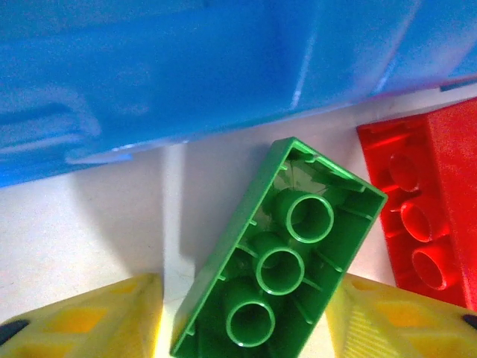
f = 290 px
Input: If a person looks straight into the lens, is the largest green brick at (256, 302) on their left side relative to the red lego at (421, 156)?
Output: no
Input: A graduated filter darkens the photo progressively toward its bottom edge. Which of the largest green brick at (256, 302) or the red lego at (421, 156) gets darkened more?
Output: the largest green brick
Input: In a horizontally flipped copy of this photo, which side of the red lego at (421, 156) would the largest green brick at (256, 302) be on: right or left?
Output: right
